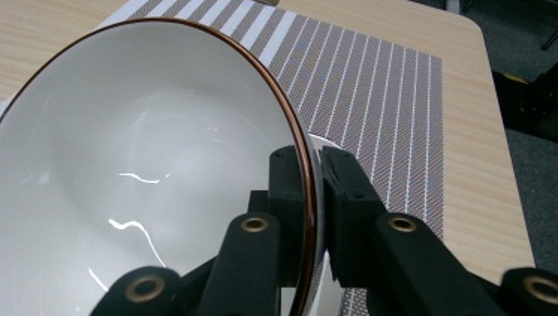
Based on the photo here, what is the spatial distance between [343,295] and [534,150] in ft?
4.67

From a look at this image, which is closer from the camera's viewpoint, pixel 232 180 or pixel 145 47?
pixel 145 47

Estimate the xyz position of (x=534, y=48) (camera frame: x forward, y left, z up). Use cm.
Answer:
(164.3, -131.8, 56.3)

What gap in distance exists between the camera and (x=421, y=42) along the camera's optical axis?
0.33 m

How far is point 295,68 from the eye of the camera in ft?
0.92

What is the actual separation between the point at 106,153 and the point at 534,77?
1.90 metres

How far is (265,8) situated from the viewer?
0.33 meters

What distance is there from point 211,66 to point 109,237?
73mm

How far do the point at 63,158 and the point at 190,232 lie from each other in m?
0.05

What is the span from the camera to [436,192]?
22.5 cm

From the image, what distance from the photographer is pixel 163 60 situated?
9.7 centimetres

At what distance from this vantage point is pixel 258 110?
0.10m

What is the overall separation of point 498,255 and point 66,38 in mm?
356

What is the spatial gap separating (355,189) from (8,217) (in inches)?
4.05

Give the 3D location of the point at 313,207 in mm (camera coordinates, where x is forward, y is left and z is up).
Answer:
(70, -7, -11)

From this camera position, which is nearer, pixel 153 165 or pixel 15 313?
pixel 15 313

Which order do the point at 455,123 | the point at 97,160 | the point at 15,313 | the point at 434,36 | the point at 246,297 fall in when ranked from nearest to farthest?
1. the point at 246,297
2. the point at 15,313
3. the point at 97,160
4. the point at 455,123
5. the point at 434,36

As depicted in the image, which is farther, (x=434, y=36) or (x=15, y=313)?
(x=434, y=36)

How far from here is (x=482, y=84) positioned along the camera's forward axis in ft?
1.00

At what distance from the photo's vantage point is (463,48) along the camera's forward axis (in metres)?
0.34

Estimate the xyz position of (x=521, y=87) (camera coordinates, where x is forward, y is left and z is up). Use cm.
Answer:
(137.9, -104.5, 30.4)

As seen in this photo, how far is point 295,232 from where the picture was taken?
0.07 meters

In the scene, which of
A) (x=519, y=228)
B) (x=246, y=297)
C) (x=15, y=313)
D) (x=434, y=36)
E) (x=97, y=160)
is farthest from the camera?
(x=434, y=36)
